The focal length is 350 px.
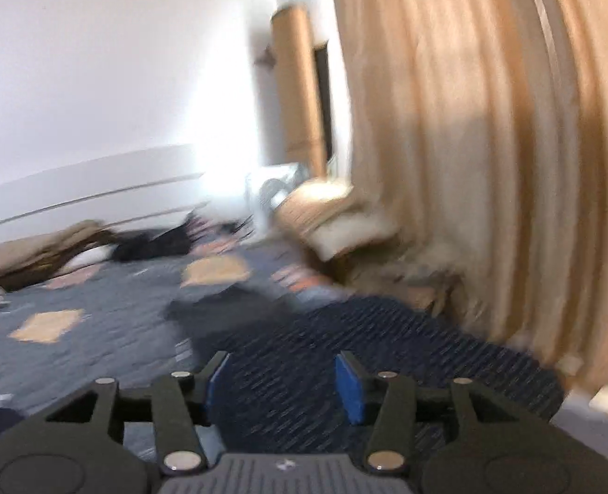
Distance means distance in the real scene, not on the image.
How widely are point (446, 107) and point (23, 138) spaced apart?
1.96 metres

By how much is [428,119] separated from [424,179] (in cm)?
24.0

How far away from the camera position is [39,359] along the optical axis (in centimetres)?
54.6

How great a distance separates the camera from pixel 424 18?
1.02 m

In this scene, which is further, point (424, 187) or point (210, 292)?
point (424, 187)

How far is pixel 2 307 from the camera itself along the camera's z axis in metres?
0.88

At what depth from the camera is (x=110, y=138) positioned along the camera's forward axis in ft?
5.08

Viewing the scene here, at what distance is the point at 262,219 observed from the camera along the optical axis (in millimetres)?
1756

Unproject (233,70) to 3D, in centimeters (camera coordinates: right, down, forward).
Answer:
(-41.3, -108.5, 188.7)

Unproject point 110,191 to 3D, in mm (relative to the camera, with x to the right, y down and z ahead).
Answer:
(-982, -304, 1562)

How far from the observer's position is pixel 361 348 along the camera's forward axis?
29.3 centimetres

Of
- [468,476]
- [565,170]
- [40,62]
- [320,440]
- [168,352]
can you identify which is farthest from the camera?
[40,62]

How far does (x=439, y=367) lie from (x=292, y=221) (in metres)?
1.30

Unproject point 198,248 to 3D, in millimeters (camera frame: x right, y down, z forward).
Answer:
(-446, 1, 1422)

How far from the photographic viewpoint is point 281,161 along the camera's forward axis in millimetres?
2126

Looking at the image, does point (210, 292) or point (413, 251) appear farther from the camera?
point (413, 251)

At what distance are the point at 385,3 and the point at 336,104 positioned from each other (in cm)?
64.1

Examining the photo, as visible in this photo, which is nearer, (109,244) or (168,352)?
(168,352)

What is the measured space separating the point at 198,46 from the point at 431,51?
1.36 meters

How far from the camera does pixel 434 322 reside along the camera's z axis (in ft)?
1.03

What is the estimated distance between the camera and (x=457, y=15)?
93.4cm

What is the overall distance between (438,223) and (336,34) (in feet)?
3.60

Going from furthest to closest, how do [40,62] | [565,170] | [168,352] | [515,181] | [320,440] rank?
1. [40,62]
2. [515,181]
3. [565,170]
4. [168,352]
5. [320,440]
